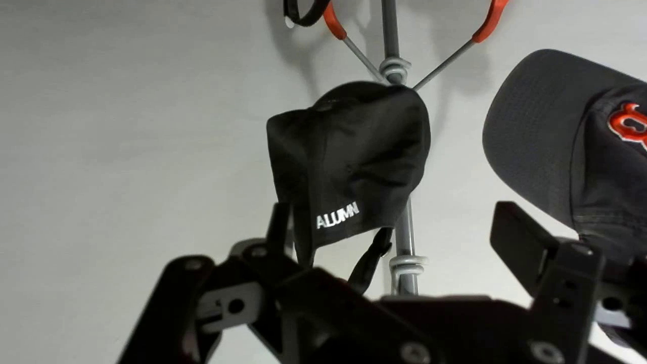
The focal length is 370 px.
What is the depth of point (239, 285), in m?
0.112
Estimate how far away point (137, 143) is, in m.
0.814
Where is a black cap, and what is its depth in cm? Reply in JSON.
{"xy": [564, 130], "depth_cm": 30.0}
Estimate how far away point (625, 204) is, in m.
0.269
